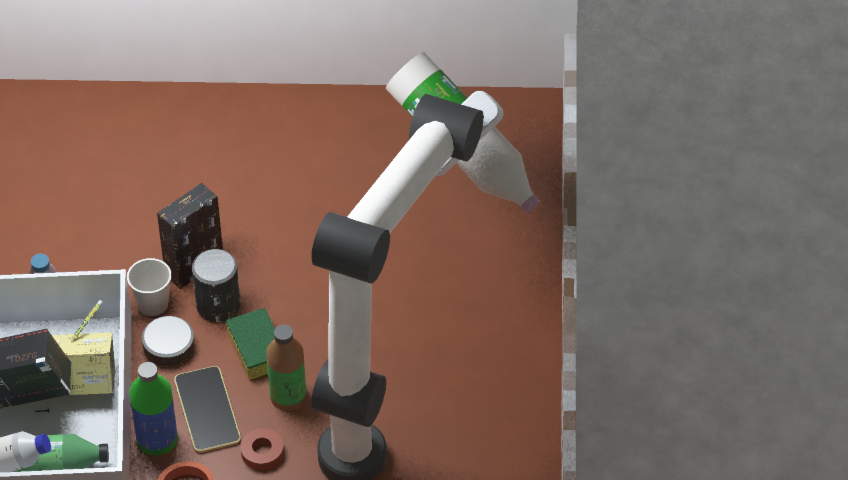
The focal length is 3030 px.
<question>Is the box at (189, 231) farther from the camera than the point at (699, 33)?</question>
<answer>No.</answer>
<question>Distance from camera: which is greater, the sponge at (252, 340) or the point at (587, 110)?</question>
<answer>The point at (587, 110).</answer>
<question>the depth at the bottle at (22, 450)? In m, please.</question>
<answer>4.72 metres.</answer>
